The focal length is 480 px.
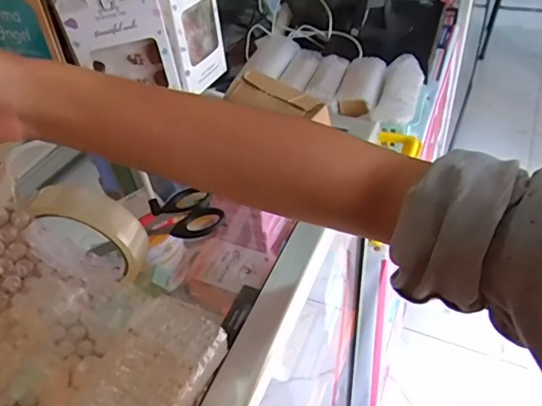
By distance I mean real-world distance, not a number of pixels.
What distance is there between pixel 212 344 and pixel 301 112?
23.3cm

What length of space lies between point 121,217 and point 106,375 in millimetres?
121

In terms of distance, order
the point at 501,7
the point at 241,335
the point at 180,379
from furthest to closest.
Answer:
1. the point at 501,7
2. the point at 241,335
3. the point at 180,379

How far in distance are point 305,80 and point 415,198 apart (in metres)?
0.649

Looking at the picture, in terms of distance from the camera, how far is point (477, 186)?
25.7 cm

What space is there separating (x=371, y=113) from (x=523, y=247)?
570 mm

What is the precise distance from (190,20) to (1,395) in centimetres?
30.7

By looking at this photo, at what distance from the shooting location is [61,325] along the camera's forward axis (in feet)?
1.031

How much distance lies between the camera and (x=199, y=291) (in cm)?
64.7

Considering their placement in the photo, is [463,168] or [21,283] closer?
[463,168]

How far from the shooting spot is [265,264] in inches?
24.58

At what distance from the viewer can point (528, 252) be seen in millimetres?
234

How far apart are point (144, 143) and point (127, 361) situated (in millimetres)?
127

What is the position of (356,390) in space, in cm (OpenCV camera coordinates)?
(19.9, 43.6, 110.8)

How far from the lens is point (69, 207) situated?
0.336m

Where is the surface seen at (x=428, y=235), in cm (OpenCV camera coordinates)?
(8.7, 1.8, 26.1)

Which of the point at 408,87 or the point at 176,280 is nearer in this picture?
the point at 176,280

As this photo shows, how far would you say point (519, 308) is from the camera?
0.247m

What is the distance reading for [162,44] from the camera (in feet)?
1.212

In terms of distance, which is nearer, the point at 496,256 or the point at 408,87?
the point at 496,256

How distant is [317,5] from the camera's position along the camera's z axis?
112.3 centimetres

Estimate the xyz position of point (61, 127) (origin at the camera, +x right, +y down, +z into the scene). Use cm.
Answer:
(-11.8, -4.2, 27.2)

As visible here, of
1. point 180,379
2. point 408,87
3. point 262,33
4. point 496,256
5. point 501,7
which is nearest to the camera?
point 496,256
